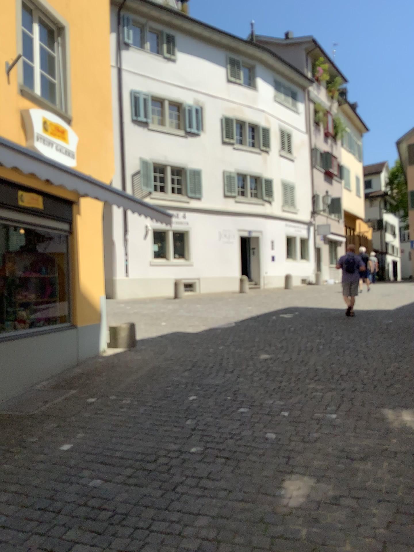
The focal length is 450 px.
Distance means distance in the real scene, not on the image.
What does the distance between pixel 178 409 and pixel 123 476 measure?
141cm

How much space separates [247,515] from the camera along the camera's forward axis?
8.94 feet

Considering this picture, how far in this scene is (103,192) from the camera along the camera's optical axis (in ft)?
14.7

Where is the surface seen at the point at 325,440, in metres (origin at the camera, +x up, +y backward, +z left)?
(-1.37, -3.75, -0.97)

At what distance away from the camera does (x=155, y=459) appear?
11.7ft

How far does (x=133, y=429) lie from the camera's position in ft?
13.9

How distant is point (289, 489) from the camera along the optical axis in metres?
3.00

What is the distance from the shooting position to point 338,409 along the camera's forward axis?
4.46m

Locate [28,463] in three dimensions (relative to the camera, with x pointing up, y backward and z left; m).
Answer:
(-1.50, -3.60, 1.43)

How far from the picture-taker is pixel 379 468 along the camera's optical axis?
322 centimetres

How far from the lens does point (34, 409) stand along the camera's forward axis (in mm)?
4996

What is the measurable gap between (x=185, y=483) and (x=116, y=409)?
1844 millimetres

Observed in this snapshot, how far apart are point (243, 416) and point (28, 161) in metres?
2.96

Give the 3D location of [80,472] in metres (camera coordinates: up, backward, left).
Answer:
(-1.49, -3.40, 0.96)

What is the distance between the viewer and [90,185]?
4328 millimetres
